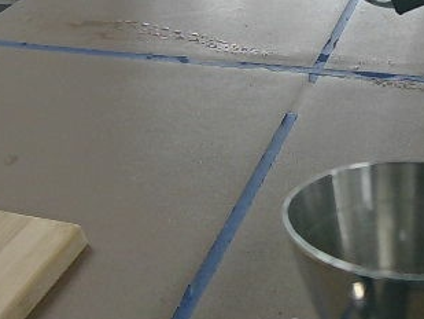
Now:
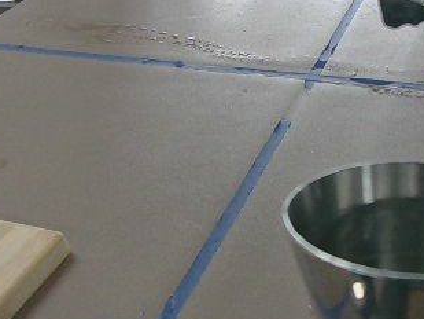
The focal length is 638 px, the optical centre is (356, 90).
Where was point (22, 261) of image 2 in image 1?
[42, 254]
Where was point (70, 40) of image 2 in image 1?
[73, 37]
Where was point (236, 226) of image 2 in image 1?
[249, 216]
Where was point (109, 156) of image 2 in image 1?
[119, 150]
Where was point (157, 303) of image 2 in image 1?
[175, 292]
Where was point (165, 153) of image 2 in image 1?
[174, 147]
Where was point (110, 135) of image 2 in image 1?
[119, 130]
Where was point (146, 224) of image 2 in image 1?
[160, 216]
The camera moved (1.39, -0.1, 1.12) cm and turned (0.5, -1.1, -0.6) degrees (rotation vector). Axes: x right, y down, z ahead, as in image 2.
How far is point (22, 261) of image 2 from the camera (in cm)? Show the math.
In image 1: (42, 254)
Lens distortion: small
Without the rotation = (42, 254) rotated by (-0.5, 1.1, 0.6) degrees = (55, 255)
Disparity in x = 55 - 22 = 33 px
Pixels from centre = 55 - 356 = -301 px
Depth = (focal length × move right - pixels from centre × move ahead) / disparity = (638 × 1.39 - (-301) × 1.12) / 33 = (886.82 - (-337.12)) / 33 = 1223.94 / 33 = 37.1 cm
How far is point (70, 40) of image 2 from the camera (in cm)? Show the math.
In image 1: (73, 37)
Lens distortion: small
Without the rotation = (73, 37) rotated by (-0.5, 1.1, 0.6) degrees = (88, 40)
Disparity in x = 88 - 70 = 18 px
Pixels from centre = 88 - 356 = -268 px
Depth = (focal length × move right - pixels from centre × move ahead) / disparity = (638 × 1.39 - (-268) × 1.12) / 18 = (886.82 - (-300.16)) / 18 = 1186.98 / 18 = 65.9 cm
